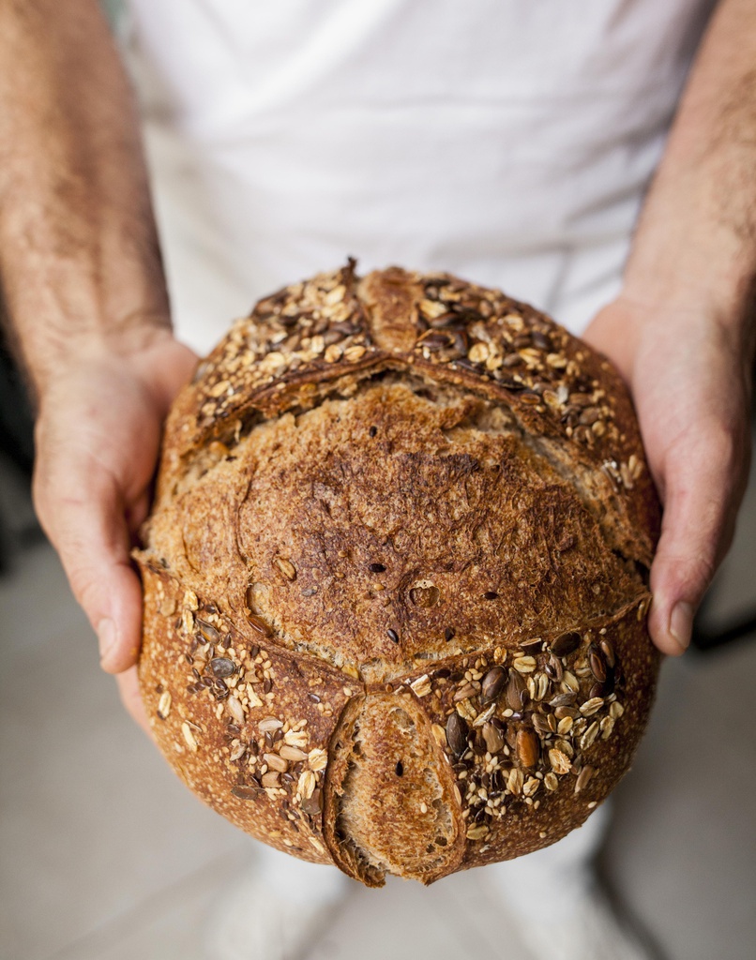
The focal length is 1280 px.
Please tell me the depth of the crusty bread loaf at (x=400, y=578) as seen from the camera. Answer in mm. The crusty bread loaf at (x=400, y=578) sits about 494 mm away.
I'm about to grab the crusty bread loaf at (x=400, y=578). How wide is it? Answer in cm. 24.0 cm, roughly.
